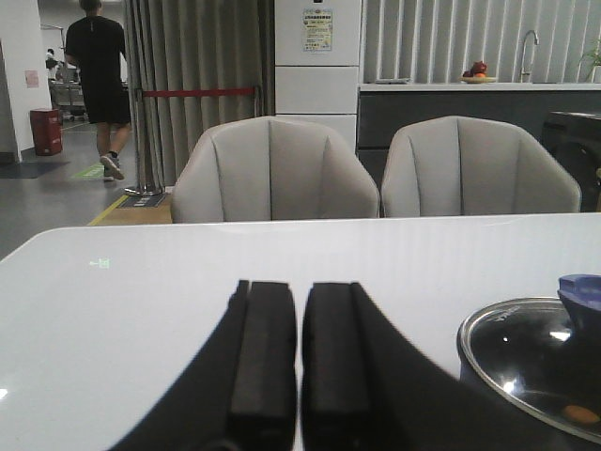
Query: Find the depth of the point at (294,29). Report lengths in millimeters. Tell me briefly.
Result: Along the camera's viewing axis, the point at (294,29) is 3006 mm out.
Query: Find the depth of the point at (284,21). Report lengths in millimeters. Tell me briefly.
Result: Along the camera's viewing axis, the point at (284,21) is 2992 mm out.
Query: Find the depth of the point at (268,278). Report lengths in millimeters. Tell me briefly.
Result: Along the camera's viewing axis, the point at (268,278) is 637 mm out.
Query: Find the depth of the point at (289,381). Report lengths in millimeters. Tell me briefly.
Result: Along the camera's viewing axis, the point at (289,381) is 83 mm out.
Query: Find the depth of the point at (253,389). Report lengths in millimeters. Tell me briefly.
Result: Along the camera's viewing axis, the point at (253,389) is 78 mm out.
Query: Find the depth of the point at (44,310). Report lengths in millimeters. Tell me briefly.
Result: Along the camera's viewing axis, the point at (44,310) is 549 mm out.
